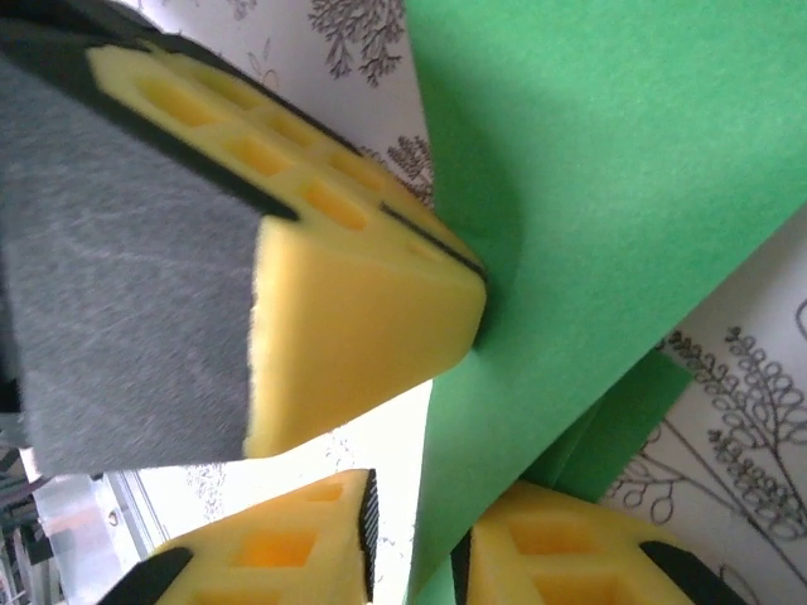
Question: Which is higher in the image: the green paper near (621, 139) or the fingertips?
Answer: The green paper near (621, 139).

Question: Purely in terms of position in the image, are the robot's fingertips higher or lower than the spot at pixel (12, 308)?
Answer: Lower.

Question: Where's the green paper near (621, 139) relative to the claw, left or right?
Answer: Right.

